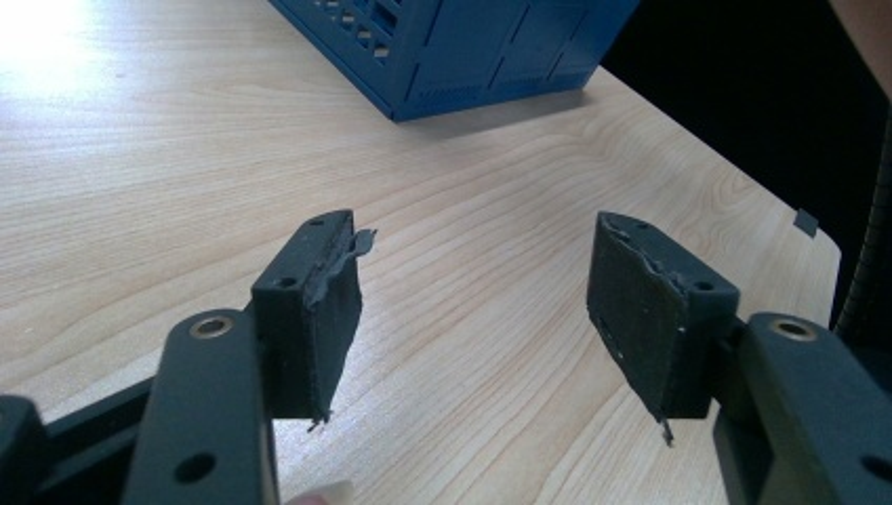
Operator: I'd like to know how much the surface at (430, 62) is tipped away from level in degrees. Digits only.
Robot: 89
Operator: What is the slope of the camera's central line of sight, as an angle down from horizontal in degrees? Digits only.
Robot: 43
